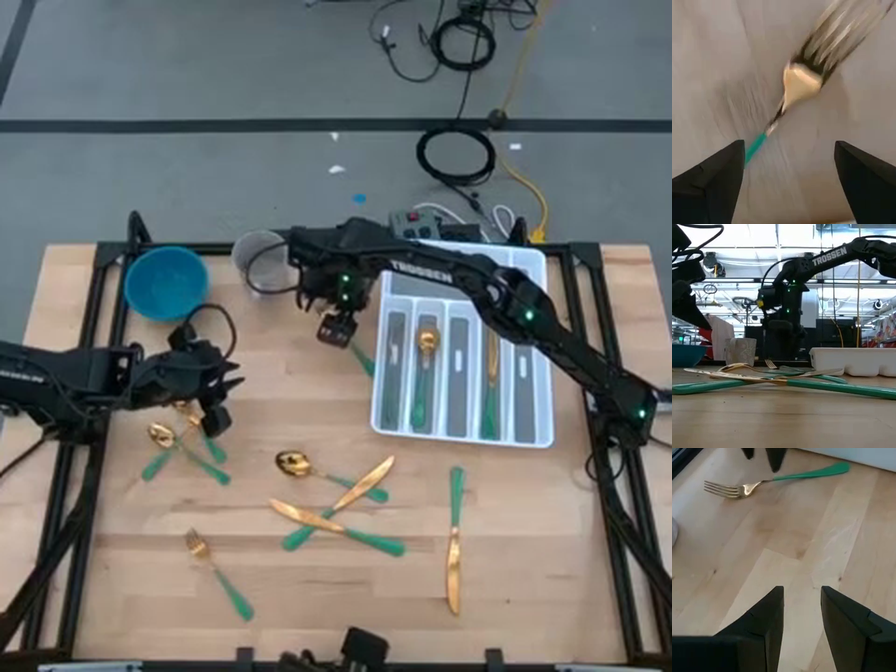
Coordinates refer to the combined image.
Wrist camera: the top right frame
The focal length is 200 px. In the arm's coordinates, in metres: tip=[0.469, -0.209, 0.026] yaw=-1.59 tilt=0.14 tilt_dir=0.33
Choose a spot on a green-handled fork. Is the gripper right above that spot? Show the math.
Green-handled fork: pixel (811, 64)
Spot straight below the gripper: (789, 131)
Offset right in the image ≈ 0.012 m
Offset up in the image ≈ 0.044 m
Image right, in the arm's axes = (cos(yaw), sin(yaw)) = (cos(-1.59), sin(-1.59)) = (-0.019, -1.000)
Image up, in the arm's axes = (-sin(yaw), cos(yaw)) = (1.000, -0.019)
Move = offset right * image right + offset up * image up = 0.012 * (-0.019, -1.000) + 0.044 * (1.000, -0.019) = (0.044, -0.013) m
Target = tip + move = (0.469, -0.209) + (0.044, -0.013) = (0.513, -0.222) m
Length of the move = sqrt(0.044^2 + (-0.013)^2) = 0.046 m
Lined up (within 0.02 m)? 0.046 >= 0.02, so no
